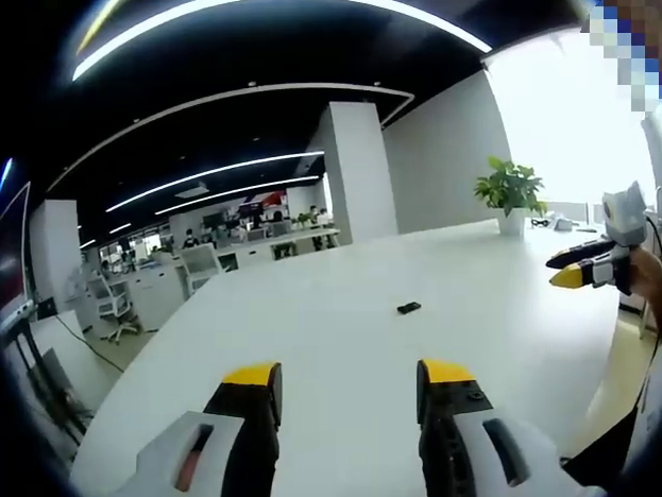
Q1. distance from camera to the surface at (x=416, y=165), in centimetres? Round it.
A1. 300 centimetres

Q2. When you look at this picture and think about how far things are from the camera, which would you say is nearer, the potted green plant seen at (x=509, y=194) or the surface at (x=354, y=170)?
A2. The potted green plant seen at (x=509, y=194)

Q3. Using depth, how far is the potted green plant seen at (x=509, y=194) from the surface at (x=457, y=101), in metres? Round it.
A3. 2.28 metres

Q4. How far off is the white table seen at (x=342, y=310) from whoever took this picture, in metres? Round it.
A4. 0.39 metres

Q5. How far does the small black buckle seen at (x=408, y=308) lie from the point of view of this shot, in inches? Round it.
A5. 13 inches

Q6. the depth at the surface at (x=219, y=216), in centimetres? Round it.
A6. 473 centimetres

